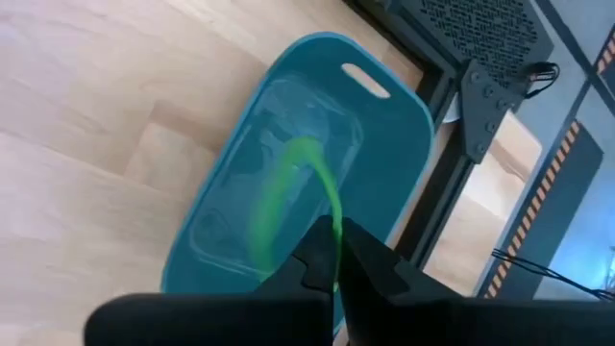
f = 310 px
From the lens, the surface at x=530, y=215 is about 68.9 inches away.
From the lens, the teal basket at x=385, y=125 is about 7.8 inches away.
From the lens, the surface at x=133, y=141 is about 6.7 inches away.
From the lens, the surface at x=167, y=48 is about 6.6 inches away.
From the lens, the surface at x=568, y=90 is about 66.4 inches away.
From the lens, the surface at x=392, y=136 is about 7.8 inches away.
